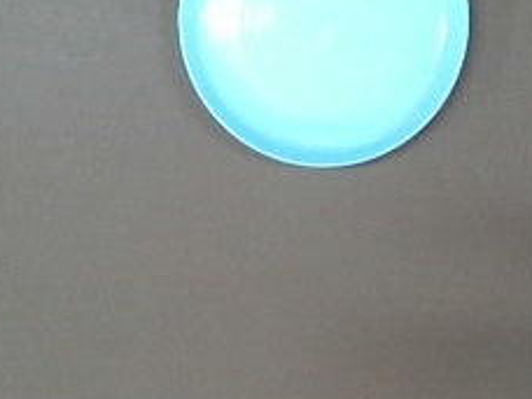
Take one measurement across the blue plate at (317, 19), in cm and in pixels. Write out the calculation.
Actual size ≈ 18.5 cm
Edges: (180, 19), (467, 19)
Size in the image = 467 − 180 = 287 px
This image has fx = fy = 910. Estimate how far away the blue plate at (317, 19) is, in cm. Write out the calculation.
Depth = focal length × actual size / size in the image = 910 × 18.5 / 287 = 58.7 cm
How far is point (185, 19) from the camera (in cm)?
58.1
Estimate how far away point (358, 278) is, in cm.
62.0
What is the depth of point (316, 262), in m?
0.619
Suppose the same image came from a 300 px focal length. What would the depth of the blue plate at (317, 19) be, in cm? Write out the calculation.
Depth = focal length × actual size / size in the image = 300 × 18.5 / 287 = 19.3 cm
